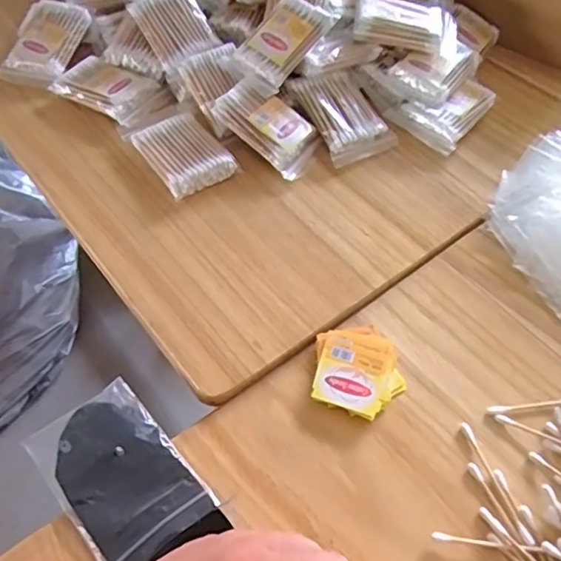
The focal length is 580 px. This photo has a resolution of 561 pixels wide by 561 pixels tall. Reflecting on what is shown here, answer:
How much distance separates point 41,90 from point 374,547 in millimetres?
466

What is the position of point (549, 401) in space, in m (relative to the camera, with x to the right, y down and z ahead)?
(0.167, 0.075, 0.358)

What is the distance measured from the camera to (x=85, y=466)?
0.327 metres

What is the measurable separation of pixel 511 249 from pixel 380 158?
0.130 metres

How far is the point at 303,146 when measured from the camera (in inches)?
18.51

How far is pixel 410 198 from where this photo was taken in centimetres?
45.8

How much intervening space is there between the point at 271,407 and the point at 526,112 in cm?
35.8

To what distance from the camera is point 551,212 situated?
0.424 m

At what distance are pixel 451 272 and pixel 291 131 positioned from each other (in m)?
0.171

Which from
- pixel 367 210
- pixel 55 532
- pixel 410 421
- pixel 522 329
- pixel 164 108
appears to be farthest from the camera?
pixel 164 108

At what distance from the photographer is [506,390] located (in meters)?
0.365

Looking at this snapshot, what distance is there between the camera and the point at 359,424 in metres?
0.348

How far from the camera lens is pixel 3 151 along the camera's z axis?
112.4 centimetres

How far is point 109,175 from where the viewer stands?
45.9cm

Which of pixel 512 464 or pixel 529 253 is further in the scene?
pixel 529 253

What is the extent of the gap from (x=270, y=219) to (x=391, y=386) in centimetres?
16.0

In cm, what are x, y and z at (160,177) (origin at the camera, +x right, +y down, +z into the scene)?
(-9.3, -7.9, 44.6)

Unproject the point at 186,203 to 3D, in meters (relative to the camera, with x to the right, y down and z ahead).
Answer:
(-0.073, -0.060, 0.449)

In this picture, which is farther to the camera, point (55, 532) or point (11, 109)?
point (11, 109)

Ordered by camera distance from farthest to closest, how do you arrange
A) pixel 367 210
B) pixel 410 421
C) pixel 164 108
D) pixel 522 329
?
pixel 164 108 > pixel 367 210 > pixel 522 329 > pixel 410 421

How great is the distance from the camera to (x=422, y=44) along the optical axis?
50.3 centimetres

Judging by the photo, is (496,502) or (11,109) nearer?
(496,502)
